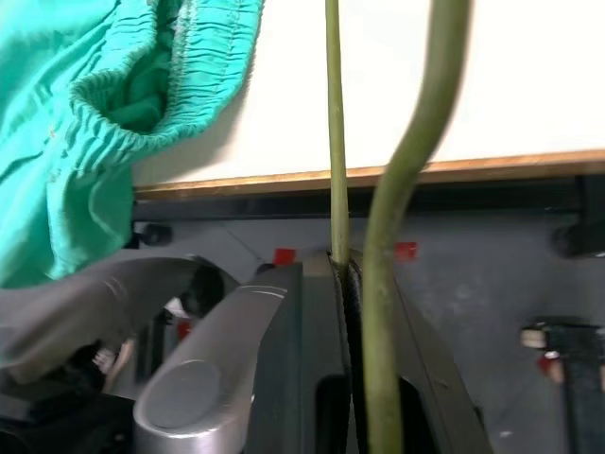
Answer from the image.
If I'm looking through this camera, how far away is the spot at pixel (349, 392) in millimeters? A rough figure will do. Answer: Seen from the camera, the spot at pixel (349, 392) lies at a depth of 61 mm.
distance the spot at pixel (186, 340) and the spot at pixel (349, 392)
Give it in millimeters. A rough figure will do. Answer: In the real scene, the spot at pixel (186, 340) and the spot at pixel (349, 392) are separated by 260 mm, point to point.
nearer the camera? the spot at pixel (21, 31) or the spot at pixel (186, 340) Answer: Of the spot at pixel (21, 31) and the spot at pixel (186, 340), the camera is closer to the spot at pixel (21, 31).
What's the z-distance of the spot at pixel (107, 126) from the camera in millimeters? A rough figure will do. Answer: The spot at pixel (107, 126) appears at a camera distance of 129 mm.
